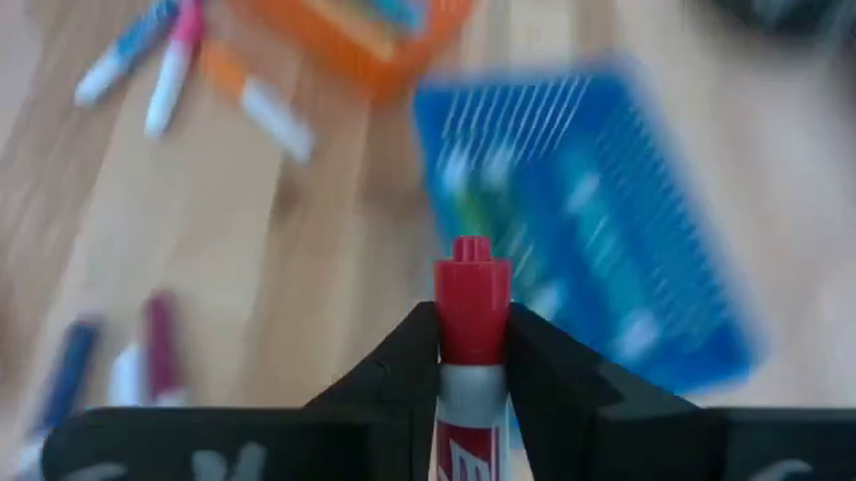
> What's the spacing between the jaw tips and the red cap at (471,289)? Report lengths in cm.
1.7 cm.
